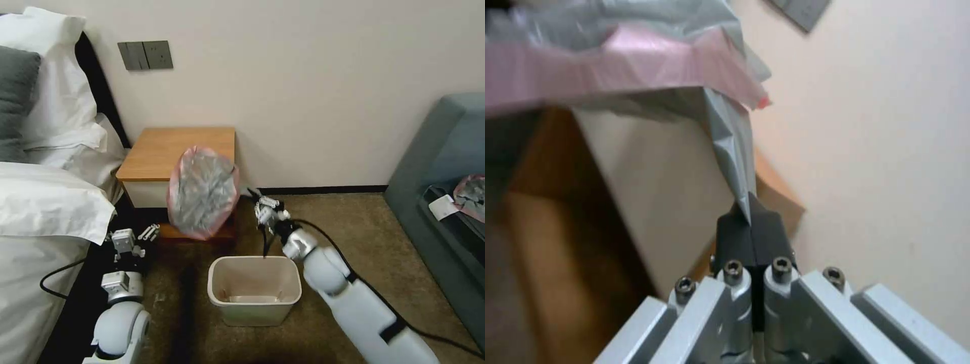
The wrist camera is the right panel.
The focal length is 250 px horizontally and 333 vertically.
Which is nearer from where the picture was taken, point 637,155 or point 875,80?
point 637,155

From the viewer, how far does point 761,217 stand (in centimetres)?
13.1

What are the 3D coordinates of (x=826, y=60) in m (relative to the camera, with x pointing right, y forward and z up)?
(0.234, 0.573, 0.214)

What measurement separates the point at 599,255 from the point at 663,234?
337mm

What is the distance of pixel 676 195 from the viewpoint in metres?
0.31

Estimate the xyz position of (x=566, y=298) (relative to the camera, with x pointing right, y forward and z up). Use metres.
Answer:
(-0.296, 0.451, -0.161)

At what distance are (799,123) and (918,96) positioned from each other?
9.24 inches

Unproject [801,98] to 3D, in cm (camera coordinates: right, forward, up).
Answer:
(17.9, 59.0, 15.3)

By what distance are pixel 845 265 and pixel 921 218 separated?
15.4 cm

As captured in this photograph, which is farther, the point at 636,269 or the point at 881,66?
the point at 636,269

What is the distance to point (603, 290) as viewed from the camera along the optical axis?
1.689 ft

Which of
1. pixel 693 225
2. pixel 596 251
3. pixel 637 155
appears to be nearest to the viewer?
pixel 693 225

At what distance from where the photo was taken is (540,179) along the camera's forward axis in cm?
52.1

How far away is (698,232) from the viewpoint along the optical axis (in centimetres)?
28.8

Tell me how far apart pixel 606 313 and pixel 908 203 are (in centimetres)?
62.1

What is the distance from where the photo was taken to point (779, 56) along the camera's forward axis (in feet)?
2.05

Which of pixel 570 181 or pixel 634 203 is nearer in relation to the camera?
pixel 634 203

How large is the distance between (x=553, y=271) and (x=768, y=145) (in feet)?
1.64

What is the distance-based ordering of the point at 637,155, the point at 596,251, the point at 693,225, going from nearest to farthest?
the point at 693,225, the point at 637,155, the point at 596,251

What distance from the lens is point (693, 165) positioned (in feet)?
0.98

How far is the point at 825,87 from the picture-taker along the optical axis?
1.870 ft

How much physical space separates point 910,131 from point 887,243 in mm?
176

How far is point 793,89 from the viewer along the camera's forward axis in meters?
0.60
